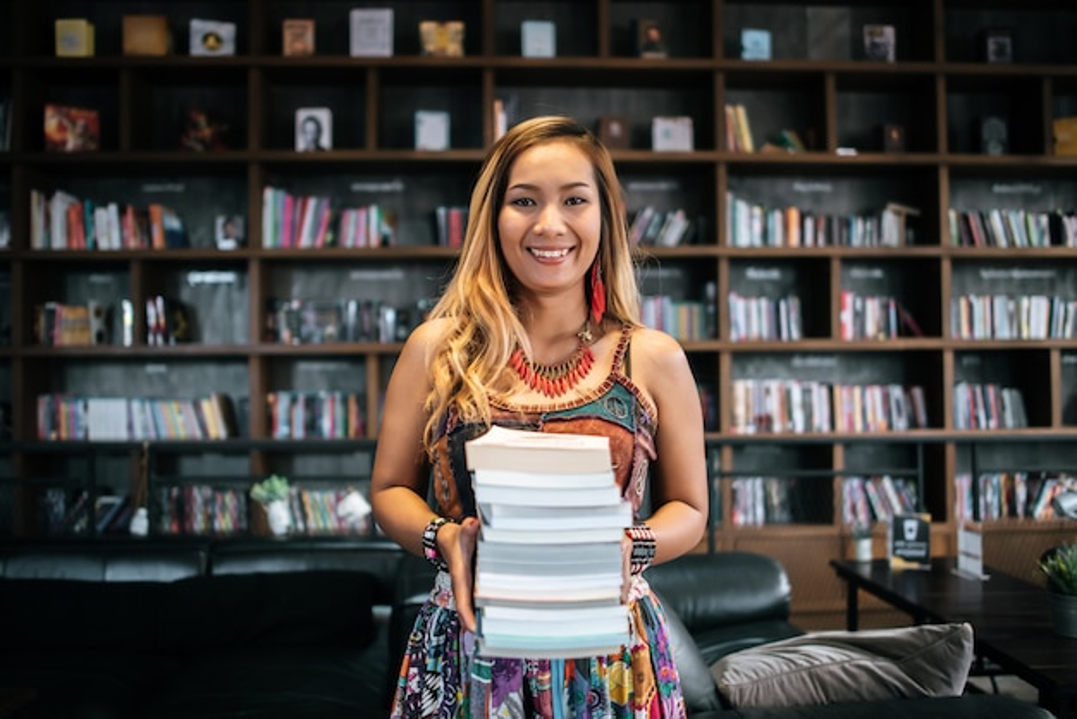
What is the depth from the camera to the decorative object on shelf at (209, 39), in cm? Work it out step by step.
Edge pixels: (189, 37), (236, 37)
Actual span across the view ≈ 21.9 cm
Span in the image = 236 - 189 = 47 px
Focal length ≈ 1000 px
Depth = focal length · actual span / span in the image = 1000 · 21.9 / 47 = 466.0 cm
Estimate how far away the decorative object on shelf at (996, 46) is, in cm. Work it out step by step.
Edge pixels: (998, 29), (998, 63)
Actual span across the view ≈ 16.7 cm
Span in the image = 63 - 29 = 34 px
Depth = focal length · actual span / span in the image = 1000 · 16.7 / 34 = 491.2 cm
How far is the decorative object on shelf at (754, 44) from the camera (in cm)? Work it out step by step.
Edge pixels: (756, 28), (756, 60)
Actual span across the view ≈ 15.5 cm
Span in the image = 60 - 28 = 32 px
Depth = focal length · actual span / span in the image = 1000 · 15.5 / 32 = 484.4 cm
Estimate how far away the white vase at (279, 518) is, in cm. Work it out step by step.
Edge pixels: (278, 499), (278, 537)
Actual span across the view ≈ 15.6 cm
Span in the image = 537 - 499 = 38 px
Depth = focal length · actual span / span in the image = 1000 · 15.6 / 38 = 410.5 cm
